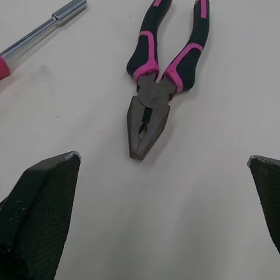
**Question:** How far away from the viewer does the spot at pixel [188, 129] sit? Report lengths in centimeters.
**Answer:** 16.4 cm

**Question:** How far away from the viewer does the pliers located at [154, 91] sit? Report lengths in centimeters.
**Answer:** 16.3 cm

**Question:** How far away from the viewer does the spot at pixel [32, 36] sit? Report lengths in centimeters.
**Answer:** 18.5 cm

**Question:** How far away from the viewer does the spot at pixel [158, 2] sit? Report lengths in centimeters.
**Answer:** 19.5 cm

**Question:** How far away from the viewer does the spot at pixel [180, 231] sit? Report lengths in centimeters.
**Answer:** 13.6 cm

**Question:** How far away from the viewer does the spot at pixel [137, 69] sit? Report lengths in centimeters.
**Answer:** 17.0 cm

